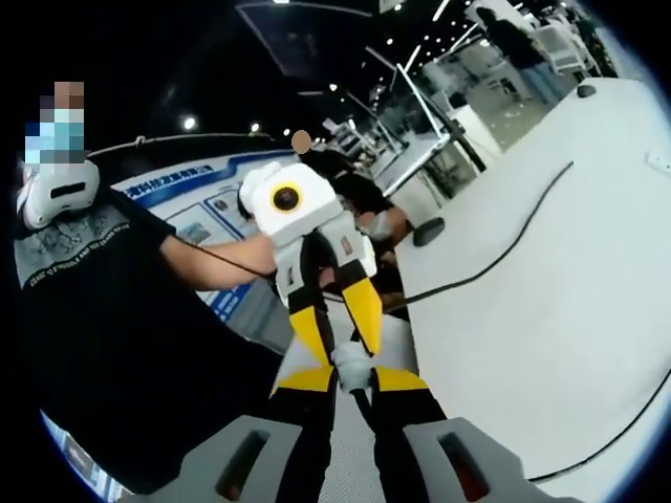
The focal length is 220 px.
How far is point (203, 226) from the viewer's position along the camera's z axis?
1.505 metres

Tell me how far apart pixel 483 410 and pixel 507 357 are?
6.9 cm

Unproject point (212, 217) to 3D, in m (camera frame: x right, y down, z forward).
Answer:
(-1.131, -0.361, 1.621)

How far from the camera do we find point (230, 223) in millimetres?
1732

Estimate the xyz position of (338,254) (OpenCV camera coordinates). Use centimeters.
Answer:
(-0.6, -0.5, 17.6)

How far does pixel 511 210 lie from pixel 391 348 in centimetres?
35.9

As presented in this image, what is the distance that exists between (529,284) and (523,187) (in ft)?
0.859

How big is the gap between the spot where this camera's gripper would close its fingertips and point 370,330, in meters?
0.023

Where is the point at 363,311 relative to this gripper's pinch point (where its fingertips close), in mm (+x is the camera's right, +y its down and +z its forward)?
(8, -28, 18)

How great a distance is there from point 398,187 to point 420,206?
48.94 inches

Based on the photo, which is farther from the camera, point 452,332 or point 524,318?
point 452,332

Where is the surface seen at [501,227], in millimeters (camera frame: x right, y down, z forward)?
(299, -61, 346)

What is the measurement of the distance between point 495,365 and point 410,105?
718 millimetres

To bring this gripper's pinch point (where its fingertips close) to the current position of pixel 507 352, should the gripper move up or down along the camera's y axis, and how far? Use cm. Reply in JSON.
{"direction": "down", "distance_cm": 5.1}

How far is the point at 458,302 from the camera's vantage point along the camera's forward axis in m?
0.327

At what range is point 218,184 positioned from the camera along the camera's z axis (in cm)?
188.4

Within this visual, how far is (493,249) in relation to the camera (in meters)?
0.333

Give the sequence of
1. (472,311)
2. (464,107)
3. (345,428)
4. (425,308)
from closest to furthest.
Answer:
(345,428)
(472,311)
(425,308)
(464,107)

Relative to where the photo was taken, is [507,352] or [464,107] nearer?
[507,352]

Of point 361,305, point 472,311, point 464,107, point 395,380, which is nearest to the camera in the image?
point 395,380

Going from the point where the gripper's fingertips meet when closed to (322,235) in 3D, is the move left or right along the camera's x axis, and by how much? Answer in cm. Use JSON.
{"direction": "left", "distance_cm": 2.4}

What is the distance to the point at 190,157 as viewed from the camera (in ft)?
5.802

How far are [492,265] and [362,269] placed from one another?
27.2 centimetres

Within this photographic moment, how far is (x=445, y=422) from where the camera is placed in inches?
2.06

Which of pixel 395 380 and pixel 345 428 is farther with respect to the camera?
pixel 345 428

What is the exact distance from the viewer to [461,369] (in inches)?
9.35

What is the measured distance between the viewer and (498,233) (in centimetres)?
34.6
